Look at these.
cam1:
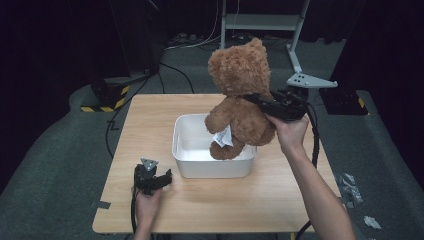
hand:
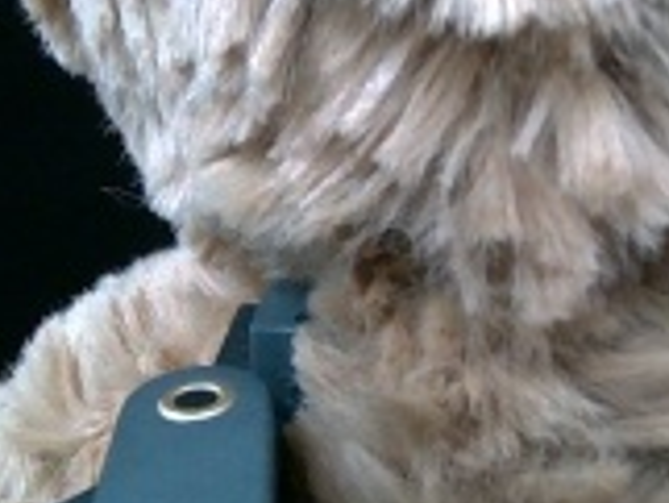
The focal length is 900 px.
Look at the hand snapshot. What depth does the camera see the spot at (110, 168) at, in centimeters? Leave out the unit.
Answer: 137.0
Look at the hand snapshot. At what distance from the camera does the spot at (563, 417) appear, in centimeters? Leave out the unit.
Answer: 7.6
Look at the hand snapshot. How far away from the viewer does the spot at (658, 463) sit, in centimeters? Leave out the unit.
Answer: 7.6
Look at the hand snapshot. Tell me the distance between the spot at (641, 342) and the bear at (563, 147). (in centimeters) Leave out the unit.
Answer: 2.0
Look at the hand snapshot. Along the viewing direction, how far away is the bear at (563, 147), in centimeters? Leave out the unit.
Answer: 7.2
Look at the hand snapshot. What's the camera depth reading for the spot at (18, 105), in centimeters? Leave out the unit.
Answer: 126.2
